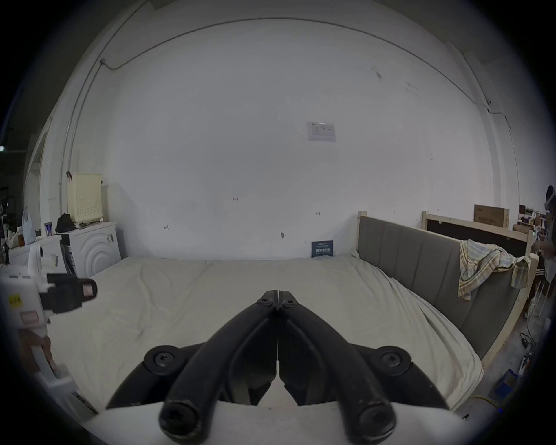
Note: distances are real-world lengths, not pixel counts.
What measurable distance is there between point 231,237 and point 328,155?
971 mm

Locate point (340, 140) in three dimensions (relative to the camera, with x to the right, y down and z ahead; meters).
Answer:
(0.495, -0.657, 1.143)

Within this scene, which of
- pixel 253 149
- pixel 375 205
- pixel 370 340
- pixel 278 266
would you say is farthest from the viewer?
pixel 375 205

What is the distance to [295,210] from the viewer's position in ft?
3.96

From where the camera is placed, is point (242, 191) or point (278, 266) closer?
point (278, 266)

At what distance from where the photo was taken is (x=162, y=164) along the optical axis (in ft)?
3.67

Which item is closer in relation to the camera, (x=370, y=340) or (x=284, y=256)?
(x=370, y=340)

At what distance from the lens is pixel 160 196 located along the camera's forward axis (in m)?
1.16

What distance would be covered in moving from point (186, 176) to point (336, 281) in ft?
4.21

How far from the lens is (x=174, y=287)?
2.390ft

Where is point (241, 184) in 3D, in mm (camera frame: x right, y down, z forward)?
(-265, -282, 1170)

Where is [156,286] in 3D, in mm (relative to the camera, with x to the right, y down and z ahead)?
(-667, 353, 702)

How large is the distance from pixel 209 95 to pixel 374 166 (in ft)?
4.99

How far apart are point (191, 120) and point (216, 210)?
2.647ft

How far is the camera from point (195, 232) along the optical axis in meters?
1.21

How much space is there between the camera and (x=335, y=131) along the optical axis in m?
1.13

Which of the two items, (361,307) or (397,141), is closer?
(361,307)

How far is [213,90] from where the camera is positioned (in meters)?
1.03

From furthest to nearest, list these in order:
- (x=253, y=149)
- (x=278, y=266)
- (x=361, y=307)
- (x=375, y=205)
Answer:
(x=375, y=205), (x=253, y=149), (x=278, y=266), (x=361, y=307)

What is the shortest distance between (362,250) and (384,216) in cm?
44.6

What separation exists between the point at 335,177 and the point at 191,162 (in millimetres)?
1130

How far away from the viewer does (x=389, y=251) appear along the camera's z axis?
74.4 centimetres

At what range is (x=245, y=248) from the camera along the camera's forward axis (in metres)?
1.23
